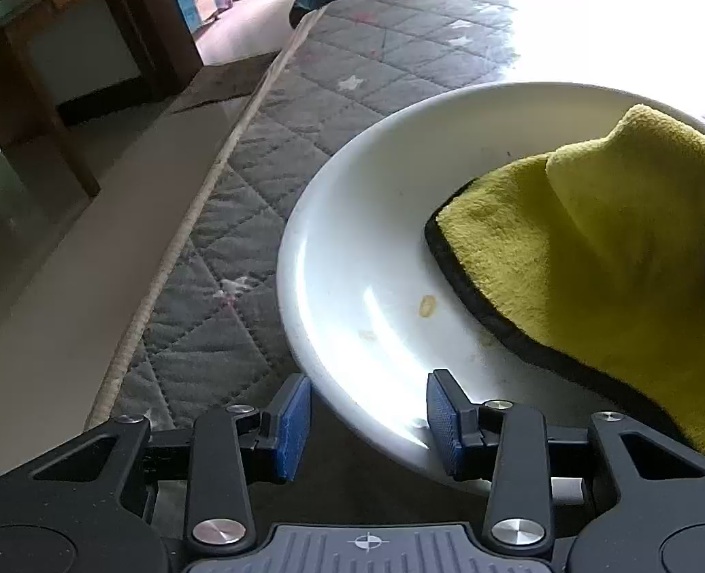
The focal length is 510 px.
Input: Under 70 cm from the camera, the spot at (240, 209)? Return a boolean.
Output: True
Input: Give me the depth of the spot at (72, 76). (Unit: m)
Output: Roughly 2.179 m.
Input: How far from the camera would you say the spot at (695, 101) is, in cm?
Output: Maybe 28.3 cm.
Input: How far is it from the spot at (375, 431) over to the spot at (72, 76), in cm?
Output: It's about 273.8 cm.
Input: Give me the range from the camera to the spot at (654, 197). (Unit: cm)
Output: The depth is 15.4 cm.
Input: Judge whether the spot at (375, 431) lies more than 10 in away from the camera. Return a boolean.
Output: False
